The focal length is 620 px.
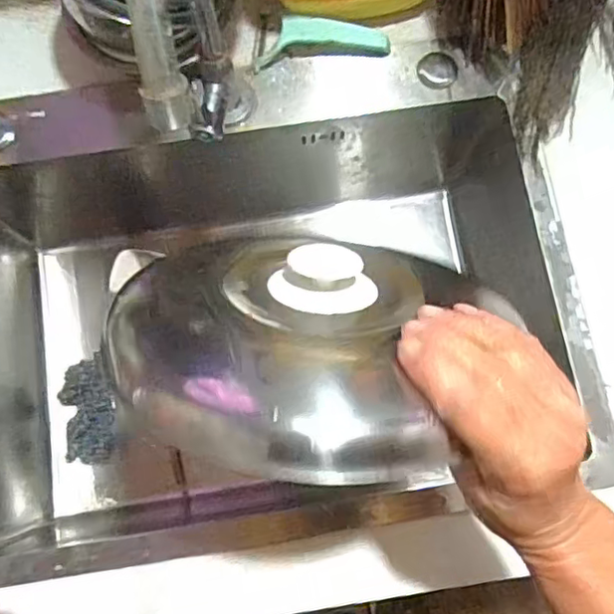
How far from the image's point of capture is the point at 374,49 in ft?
1.88

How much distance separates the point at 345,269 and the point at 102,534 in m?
0.49

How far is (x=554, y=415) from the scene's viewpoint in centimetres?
29.2

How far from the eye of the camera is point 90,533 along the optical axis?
684mm

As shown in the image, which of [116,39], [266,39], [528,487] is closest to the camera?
[528,487]

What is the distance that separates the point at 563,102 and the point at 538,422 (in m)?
0.39

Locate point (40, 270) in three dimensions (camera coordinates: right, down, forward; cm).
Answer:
(-30.9, -4.3, 71.3)

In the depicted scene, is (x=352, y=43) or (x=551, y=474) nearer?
(x=551, y=474)

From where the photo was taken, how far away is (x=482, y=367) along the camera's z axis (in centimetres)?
29.7

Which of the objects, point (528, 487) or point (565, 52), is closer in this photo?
point (528, 487)

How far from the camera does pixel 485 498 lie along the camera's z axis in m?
0.30

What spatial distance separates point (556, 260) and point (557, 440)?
0.965 feet

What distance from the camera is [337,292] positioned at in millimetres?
378

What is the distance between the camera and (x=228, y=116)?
56.4 centimetres

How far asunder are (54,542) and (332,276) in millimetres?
487

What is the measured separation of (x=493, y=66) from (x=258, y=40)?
0.22m

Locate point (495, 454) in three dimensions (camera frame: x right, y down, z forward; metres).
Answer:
(0.086, 0.067, 0.281)

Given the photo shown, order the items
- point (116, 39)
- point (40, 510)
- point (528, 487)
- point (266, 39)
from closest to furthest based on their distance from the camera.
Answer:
point (528, 487)
point (116, 39)
point (266, 39)
point (40, 510)

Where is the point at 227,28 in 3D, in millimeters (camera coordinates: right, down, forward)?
(-76, -268, 592)

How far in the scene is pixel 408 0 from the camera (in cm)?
56.1

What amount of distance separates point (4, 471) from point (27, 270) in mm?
240

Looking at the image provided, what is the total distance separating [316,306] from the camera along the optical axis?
14.44 inches

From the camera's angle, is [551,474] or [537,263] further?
[537,263]
